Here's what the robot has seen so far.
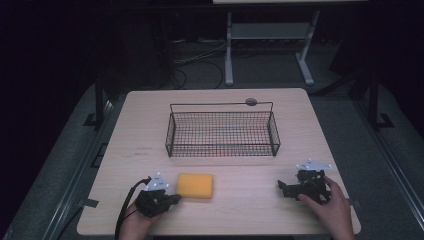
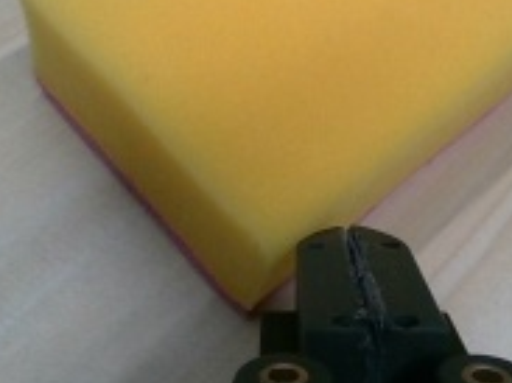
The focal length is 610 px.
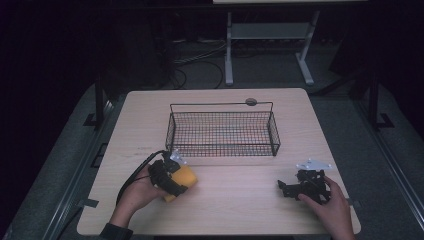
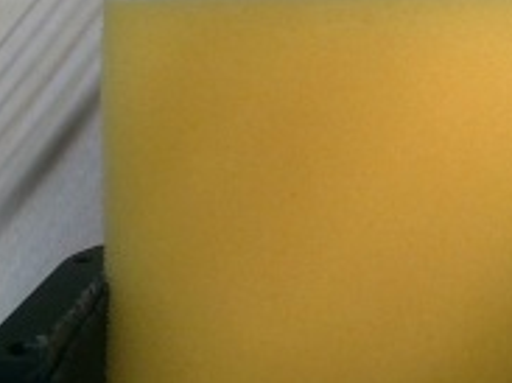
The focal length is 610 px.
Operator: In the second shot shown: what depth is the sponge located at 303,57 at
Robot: About 3.8 in.
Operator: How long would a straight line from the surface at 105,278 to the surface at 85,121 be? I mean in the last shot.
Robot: About 2.6 in.
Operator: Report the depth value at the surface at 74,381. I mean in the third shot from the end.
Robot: About 4.4 in.
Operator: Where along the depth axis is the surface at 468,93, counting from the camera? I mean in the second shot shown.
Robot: About 4.7 in.
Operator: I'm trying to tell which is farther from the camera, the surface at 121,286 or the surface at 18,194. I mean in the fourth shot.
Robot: The surface at 18,194.
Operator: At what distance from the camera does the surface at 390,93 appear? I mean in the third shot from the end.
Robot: About 4.5 in.
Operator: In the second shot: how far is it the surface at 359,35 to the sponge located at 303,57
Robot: About 0.4 in.
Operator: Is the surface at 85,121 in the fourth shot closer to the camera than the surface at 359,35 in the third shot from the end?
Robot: No.
